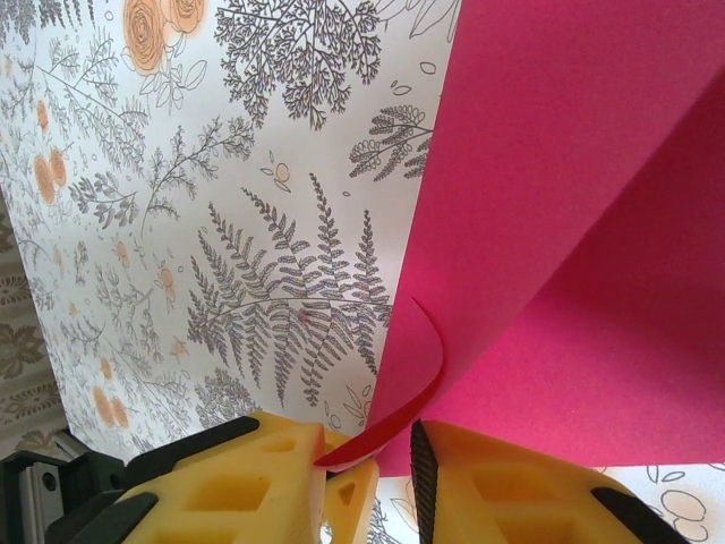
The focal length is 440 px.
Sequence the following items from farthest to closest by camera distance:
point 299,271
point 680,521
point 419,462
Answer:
point 299,271 → point 680,521 → point 419,462

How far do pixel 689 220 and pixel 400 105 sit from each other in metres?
0.081

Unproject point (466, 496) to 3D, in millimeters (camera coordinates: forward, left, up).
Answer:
(61, -14, -31)

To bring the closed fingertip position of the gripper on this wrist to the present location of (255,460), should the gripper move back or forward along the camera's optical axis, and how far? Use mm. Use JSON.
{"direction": "back", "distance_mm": 21}

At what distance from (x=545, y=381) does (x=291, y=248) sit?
107 mm

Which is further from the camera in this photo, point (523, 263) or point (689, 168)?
point (523, 263)

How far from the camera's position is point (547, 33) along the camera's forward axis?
0.101 metres

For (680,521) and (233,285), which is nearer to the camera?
(680,521)

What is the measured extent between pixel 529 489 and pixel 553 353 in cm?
5.4

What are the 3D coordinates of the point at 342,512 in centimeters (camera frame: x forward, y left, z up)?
(12.7, 0.7, -7.0)

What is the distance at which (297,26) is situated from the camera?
15.1cm

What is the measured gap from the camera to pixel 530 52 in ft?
0.342

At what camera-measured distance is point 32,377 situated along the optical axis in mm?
549

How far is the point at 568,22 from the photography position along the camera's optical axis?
0.098 metres

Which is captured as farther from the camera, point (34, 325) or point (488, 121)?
point (34, 325)

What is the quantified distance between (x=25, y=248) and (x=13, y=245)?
0.394ft

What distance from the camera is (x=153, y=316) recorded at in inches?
11.10

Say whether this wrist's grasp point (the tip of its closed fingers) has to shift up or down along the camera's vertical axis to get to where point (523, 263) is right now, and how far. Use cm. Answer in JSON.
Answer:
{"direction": "up", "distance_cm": 3.8}

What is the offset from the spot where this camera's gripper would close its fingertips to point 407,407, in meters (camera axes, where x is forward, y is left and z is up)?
(0.051, -0.012, -0.009)

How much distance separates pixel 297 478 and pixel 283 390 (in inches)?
5.75

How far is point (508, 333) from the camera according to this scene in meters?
0.123

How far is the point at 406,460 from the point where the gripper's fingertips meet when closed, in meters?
0.078

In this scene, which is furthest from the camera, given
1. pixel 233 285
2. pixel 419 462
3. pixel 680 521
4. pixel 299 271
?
pixel 233 285

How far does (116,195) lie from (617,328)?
0.284 metres

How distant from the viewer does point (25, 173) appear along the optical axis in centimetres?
38.7

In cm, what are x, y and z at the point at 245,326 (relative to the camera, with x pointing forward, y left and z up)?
(21.6, 5.9, -2.7)

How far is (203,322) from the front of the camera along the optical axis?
242 mm
